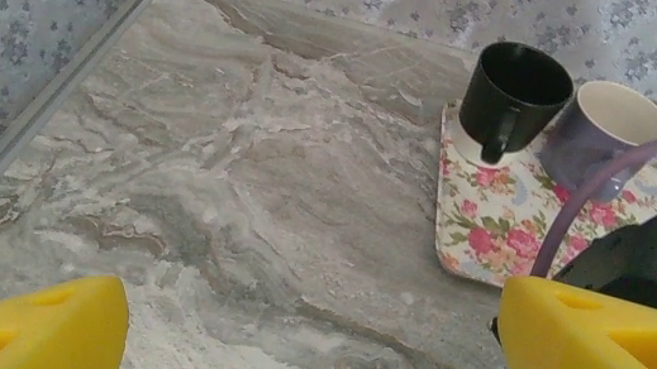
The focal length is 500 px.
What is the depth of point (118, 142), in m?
0.463
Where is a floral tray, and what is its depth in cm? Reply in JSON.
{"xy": [495, 215], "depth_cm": 46.4}
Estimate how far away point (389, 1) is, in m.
0.644
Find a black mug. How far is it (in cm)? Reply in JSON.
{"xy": [520, 86], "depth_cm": 48.8}
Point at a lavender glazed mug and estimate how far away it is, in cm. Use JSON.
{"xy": [610, 118], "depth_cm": 48.2}
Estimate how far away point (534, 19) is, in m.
0.611
